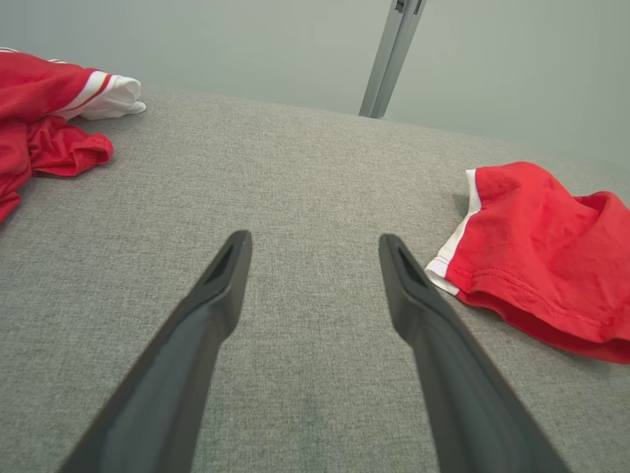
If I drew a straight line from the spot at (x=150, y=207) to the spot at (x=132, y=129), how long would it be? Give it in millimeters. about 113 millimetres
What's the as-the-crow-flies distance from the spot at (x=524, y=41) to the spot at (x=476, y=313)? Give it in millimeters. about 749 millimetres
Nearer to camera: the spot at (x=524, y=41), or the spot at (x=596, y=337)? the spot at (x=596, y=337)
